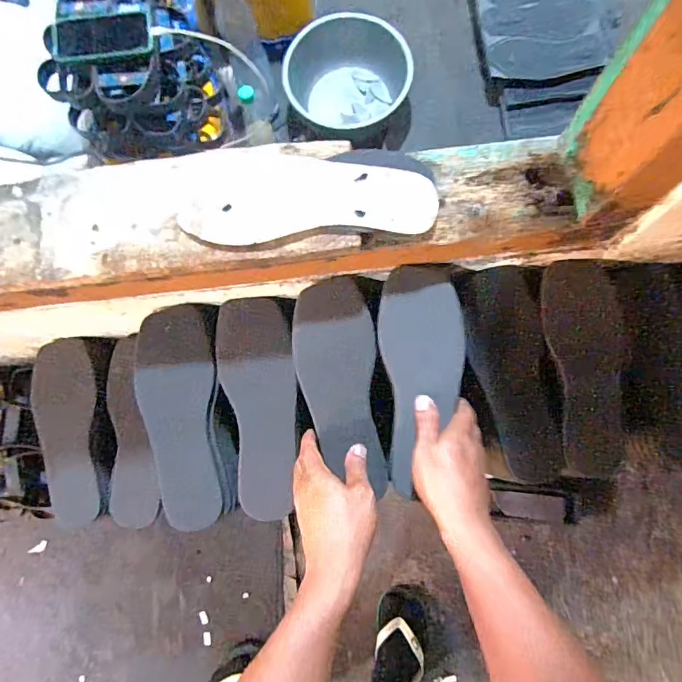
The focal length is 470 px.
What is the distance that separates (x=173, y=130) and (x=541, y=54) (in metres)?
0.827

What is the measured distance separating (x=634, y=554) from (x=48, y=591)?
4.201 ft

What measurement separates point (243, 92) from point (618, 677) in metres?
1.409

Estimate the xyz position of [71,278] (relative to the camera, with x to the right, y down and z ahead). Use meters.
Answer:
(-0.268, -0.062, 0.469)

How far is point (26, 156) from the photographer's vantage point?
906 millimetres

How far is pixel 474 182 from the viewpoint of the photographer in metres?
0.495

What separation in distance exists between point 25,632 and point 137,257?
1.027 meters

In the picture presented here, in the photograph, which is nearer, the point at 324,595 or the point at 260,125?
the point at 324,595

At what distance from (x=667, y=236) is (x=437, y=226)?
0.804ft

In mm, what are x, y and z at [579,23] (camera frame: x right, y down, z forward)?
(518, -690, 1012)

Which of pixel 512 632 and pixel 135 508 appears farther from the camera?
pixel 135 508

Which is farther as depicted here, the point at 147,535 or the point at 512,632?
the point at 147,535

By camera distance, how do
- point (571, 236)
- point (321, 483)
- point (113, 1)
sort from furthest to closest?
point (113, 1) > point (571, 236) > point (321, 483)

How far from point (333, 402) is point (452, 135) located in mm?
925

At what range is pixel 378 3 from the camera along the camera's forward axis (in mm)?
1338

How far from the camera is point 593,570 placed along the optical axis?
3.249 ft

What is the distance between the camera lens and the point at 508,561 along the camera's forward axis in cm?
36.9

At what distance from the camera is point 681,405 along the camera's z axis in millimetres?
957

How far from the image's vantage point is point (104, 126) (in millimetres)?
852

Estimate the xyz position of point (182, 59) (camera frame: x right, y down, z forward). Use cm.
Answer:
(-29.3, -52.3, 87.8)

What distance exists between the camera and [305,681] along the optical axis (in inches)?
13.79

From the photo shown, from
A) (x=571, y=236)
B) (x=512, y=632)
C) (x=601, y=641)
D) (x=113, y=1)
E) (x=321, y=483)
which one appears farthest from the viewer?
(x=601, y=641)

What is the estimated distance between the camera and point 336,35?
1.103 meters
